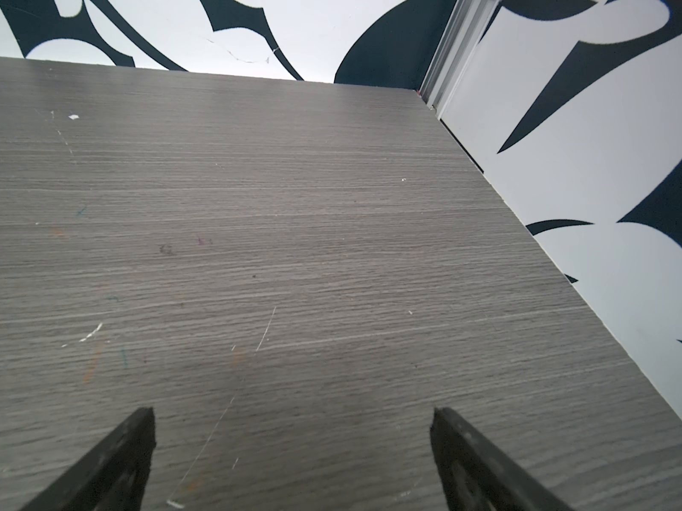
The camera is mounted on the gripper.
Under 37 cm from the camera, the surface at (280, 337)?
Yes
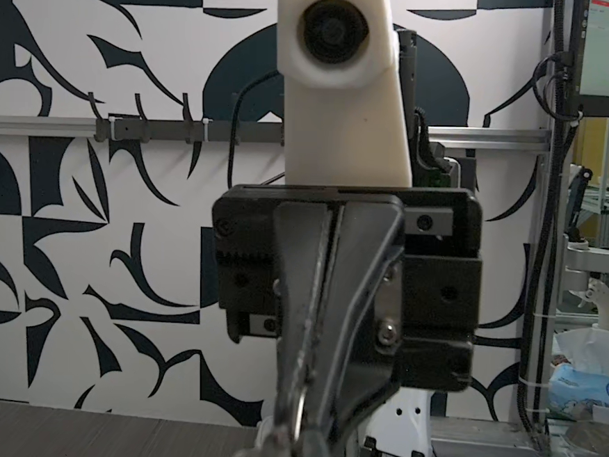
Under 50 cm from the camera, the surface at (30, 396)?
No
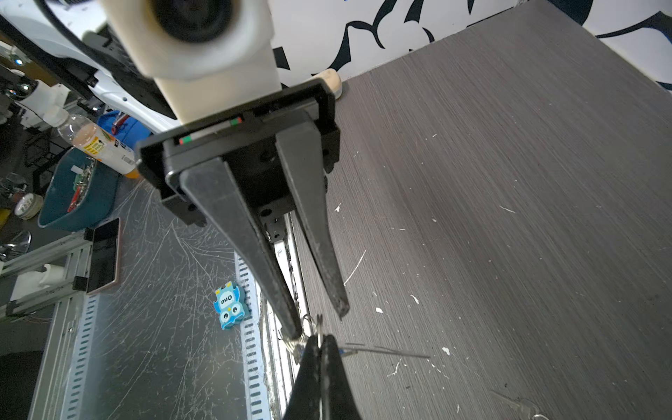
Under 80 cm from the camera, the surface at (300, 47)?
Yes
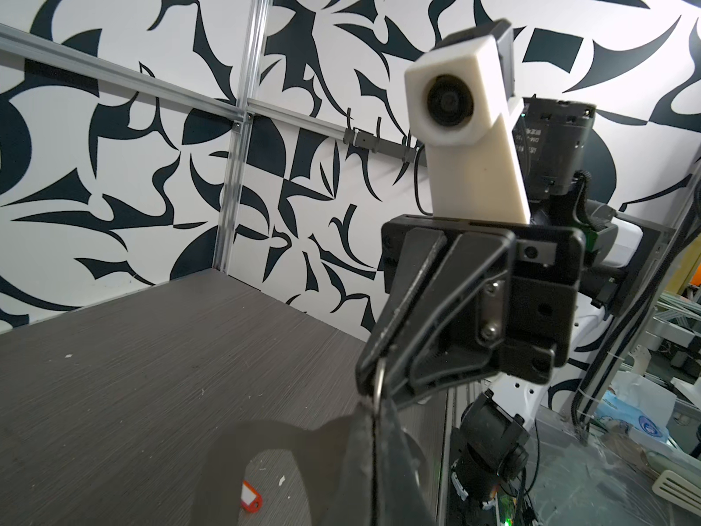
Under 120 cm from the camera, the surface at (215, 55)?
Yes
